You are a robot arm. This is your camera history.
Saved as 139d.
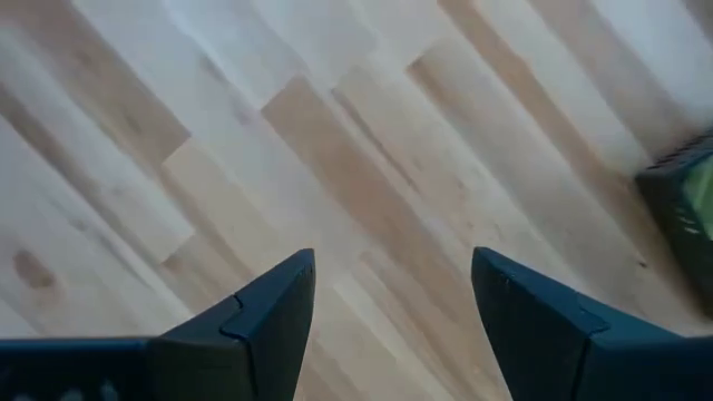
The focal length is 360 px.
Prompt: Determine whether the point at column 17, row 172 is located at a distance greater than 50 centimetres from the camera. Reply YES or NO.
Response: NO

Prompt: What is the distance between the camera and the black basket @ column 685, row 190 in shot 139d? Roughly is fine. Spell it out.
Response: Twenty-two centimetres

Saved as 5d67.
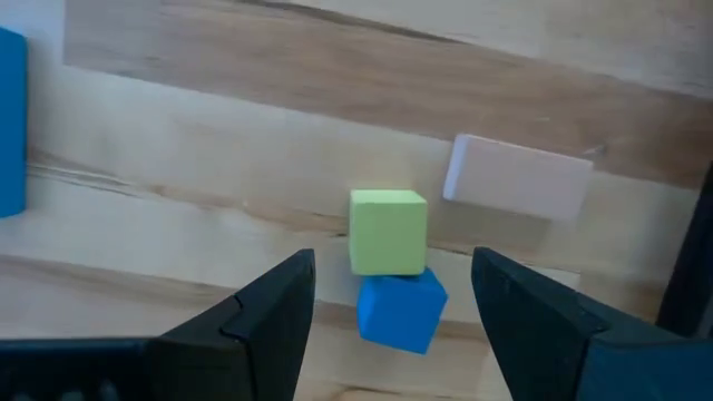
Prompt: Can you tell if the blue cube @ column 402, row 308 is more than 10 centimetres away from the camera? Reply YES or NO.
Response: YES

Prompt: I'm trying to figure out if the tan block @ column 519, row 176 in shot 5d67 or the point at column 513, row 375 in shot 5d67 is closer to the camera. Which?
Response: The point at column 513, row 375 in shot 5d67

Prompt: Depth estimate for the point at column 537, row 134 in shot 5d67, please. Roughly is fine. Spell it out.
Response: Seventeen centimetres

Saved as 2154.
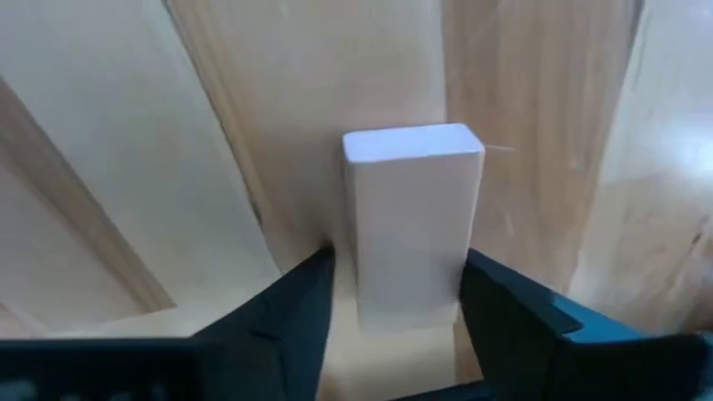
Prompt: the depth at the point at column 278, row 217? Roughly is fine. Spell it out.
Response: Ten centimetres

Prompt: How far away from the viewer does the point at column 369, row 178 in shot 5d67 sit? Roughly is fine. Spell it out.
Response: Seventeen centimetres

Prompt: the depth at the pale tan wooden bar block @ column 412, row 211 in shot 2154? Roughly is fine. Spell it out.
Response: Eight centimetres

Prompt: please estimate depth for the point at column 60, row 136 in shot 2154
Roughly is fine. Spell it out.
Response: Eight centimetres

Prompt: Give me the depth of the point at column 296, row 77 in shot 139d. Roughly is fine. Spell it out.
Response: Twenty-four centimetres

